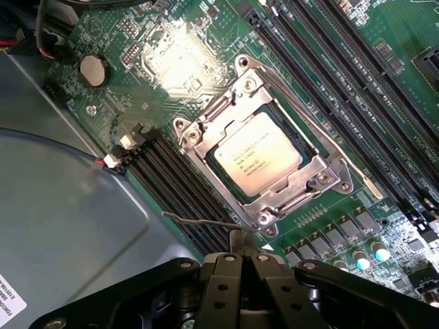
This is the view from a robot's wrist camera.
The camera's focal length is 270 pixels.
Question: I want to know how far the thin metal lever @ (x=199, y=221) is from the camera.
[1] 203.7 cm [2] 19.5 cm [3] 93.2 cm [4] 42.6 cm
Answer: 2

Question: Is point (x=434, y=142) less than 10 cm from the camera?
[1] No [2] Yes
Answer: 1

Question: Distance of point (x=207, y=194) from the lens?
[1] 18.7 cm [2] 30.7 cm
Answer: 1

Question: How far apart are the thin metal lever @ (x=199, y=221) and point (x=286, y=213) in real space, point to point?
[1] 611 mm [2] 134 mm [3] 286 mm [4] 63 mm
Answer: 4

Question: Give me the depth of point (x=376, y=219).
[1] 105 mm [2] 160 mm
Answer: 2

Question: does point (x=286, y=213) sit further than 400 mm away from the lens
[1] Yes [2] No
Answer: 2

